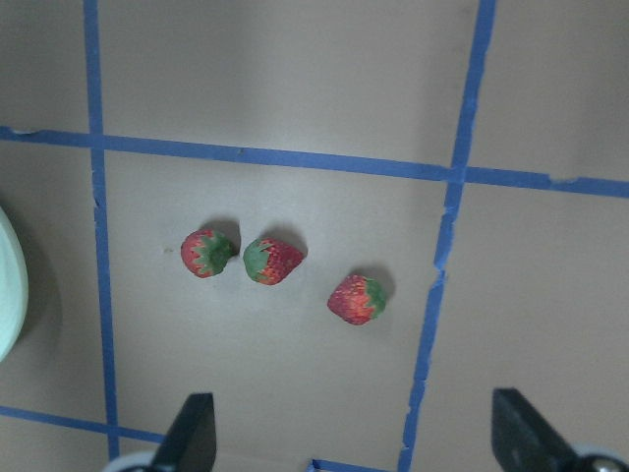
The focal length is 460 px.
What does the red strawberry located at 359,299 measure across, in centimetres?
Best guess: 3.1 centimetres.
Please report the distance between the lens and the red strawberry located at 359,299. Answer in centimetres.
Depth: 28.3 centimetres.
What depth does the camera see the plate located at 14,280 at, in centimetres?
About 32.9 centimetres from the camera.
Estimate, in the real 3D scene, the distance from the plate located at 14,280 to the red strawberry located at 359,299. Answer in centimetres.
I'd say 24.9 centimetres.
